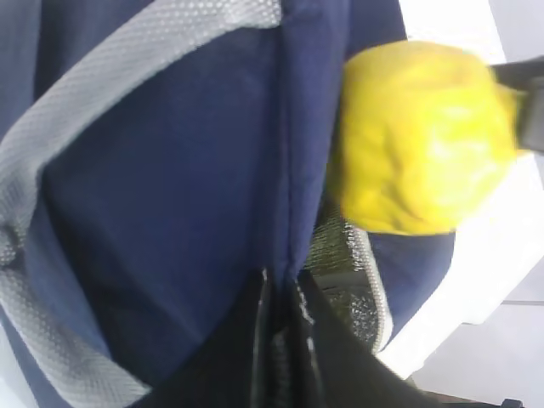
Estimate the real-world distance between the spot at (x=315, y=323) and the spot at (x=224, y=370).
~2.4 cm
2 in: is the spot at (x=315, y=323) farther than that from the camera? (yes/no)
yes
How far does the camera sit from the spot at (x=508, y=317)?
Close to 95.9 cm.
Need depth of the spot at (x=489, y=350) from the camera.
About 102.0 cm from the camera.
